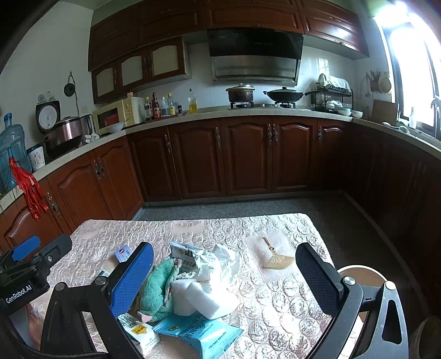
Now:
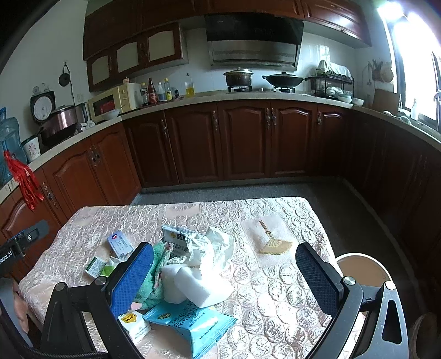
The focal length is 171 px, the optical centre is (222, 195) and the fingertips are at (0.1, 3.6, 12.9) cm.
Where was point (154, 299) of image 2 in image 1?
[164, 311]
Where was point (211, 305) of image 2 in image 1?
[219, 317]
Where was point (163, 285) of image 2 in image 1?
[173, 299]
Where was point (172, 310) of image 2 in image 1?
[181, 322]
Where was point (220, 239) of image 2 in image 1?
[226, 256]
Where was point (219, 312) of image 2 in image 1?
[227, 324]
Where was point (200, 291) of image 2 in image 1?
[210, 304]
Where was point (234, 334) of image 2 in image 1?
[240, 344]
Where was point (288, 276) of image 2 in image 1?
[291, 289]
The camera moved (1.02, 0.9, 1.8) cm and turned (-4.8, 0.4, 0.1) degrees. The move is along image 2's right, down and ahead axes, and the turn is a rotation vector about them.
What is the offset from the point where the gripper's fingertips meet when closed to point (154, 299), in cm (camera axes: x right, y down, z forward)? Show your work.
Same point in image 1: (164, 311)
Lens distortion: too large to triangulate
Depth ~ 20.9 cm
Right of the camera ~ -10.3 cm
Down from the camera ~ 15.6 cm
From the fingertips = (right, down, depth) - fingertips = (-10.3, 15.6, 20.9) - (0.1, 3.6, 12.9) = (-10.4, 12.0, 8.0) cm
Would closing now pinch that exact spot? no
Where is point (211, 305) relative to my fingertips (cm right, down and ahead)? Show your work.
Same point in image 1: (219, 317)
Lens distortion: too large to triangulate
Depth ~ 21.0 cm
Right of the camera ~ -1.5 cm
Down from the camera ~ 15.9 cm
From the fingertips = (right, down, depth) - fingertips = (-1.5, 15.9, 21.0) - (0.1, 3.6, 12.9) = (-1.6, 12.3, 8.1) cm
Would closing now pinch that exact spot? no
